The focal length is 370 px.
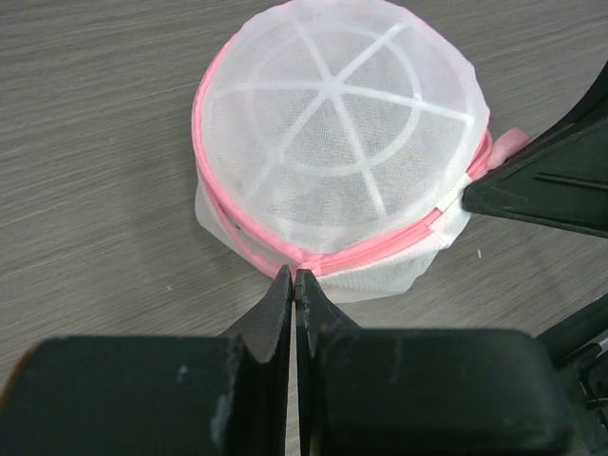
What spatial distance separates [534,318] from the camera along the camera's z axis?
363 millimetres

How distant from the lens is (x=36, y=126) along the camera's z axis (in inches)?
11.10

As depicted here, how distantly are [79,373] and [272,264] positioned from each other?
0.533 feet

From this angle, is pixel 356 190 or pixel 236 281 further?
pixel 236 281

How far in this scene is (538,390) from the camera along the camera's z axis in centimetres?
3.1

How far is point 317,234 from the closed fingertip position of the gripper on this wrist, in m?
0.035

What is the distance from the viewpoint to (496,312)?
0.354m

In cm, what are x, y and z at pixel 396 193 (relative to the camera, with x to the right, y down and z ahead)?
(4.4, -1.8, 18.0)

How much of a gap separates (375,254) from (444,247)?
39 mm

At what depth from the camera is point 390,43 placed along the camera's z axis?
0.194 metres

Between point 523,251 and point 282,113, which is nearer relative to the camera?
point 282,113

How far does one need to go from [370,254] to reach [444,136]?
0.070 metres

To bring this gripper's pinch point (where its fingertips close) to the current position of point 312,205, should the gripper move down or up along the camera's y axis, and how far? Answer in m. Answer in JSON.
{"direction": "up", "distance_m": 0.030}

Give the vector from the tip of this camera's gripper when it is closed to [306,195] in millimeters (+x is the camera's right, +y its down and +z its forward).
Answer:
(4, -35, 32)

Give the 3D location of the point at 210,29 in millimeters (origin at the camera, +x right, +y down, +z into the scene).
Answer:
(-85, -181, 334)

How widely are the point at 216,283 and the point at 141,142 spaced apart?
13.0 centimetres

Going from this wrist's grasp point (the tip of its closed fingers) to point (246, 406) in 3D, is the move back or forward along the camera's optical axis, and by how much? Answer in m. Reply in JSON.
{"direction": "back", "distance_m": 0.108}

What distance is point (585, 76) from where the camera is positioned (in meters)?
0.448

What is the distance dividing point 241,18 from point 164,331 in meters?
0.284

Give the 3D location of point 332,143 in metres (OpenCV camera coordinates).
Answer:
(0.014, -0.042, 0.182)

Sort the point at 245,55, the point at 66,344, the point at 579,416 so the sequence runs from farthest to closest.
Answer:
the point at 579,416, the point at 245,55, the point at 66,344

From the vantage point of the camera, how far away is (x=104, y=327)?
0.268 meters

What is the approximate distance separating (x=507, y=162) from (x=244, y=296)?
0.206 metres

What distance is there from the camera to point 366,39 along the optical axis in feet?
0.638

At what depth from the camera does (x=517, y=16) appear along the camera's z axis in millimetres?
437

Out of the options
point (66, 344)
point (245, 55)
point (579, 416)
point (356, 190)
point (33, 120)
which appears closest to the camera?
point (66, 344)

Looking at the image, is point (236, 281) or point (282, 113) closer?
point (282, 113)
